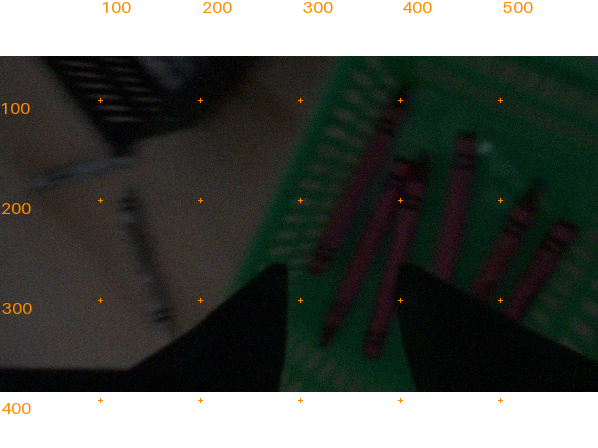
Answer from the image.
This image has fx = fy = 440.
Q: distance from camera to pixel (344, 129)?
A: 0.159 meters.
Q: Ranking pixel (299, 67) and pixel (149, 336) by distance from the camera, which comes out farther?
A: Pixel (149, 336).
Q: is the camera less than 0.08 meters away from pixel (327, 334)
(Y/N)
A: N.
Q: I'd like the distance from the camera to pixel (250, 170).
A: 0.211 meters.
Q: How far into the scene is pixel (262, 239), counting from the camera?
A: 0.150 meters.
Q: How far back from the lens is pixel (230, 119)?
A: 0.212 meters.
